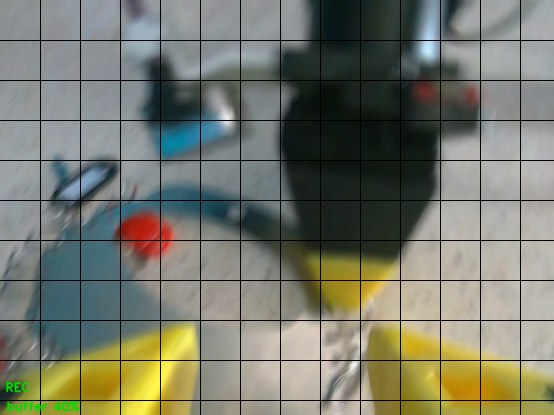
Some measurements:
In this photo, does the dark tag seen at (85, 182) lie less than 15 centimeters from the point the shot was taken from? No.
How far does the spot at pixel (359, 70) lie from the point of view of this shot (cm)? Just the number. 11.9
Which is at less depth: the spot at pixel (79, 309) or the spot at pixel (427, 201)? spot at pixel (427, 201)
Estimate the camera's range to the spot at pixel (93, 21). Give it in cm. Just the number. 39.3
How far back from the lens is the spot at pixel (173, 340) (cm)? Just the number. 8.0
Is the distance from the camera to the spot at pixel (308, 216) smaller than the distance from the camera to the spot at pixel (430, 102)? No.
